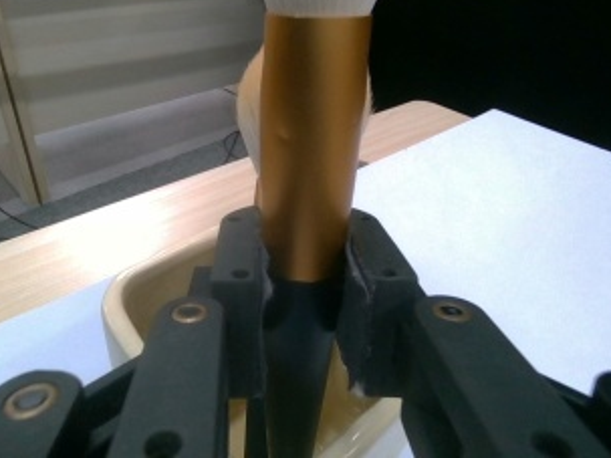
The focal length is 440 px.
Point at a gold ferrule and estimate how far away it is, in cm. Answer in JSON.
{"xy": [315, 47], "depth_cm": 7.4}
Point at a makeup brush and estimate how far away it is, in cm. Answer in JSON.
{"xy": [315, 107], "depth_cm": 7.8}
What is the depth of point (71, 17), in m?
1.20
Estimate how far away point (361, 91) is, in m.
0.08
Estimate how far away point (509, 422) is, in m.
0.05
